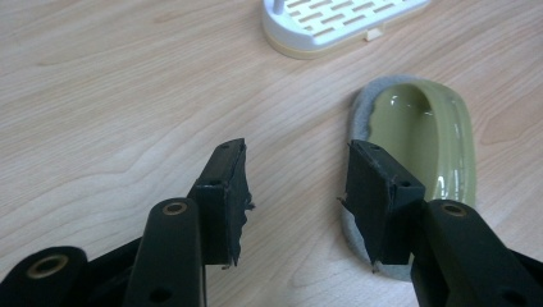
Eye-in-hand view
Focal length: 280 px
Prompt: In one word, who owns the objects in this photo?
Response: Unknown

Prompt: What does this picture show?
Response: Two black gripper fingers are above a light wood-grain surface, with a glossy green and grey object on the right and a white slotted object at the top.

Prompt: For my depth test, please say which of point [393, 108] and point [520, 23] is the farther object. Answer in a sentence.
Response: Point [520, 23] sits farther back.

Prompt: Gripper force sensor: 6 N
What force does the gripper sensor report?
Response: The gripper sensor reports 6 N.

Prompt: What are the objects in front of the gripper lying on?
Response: A wood-grain surface

